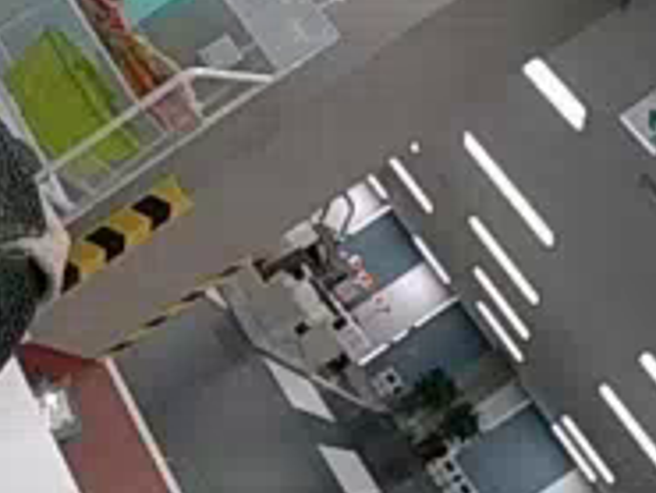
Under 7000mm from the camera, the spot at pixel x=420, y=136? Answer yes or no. yes
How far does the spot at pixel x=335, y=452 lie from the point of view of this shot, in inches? 283.8in
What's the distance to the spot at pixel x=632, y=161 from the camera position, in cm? 417.0cm
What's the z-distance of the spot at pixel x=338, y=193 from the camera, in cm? 321.0cm
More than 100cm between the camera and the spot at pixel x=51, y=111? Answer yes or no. yes
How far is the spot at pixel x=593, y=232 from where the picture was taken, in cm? 547.6cm
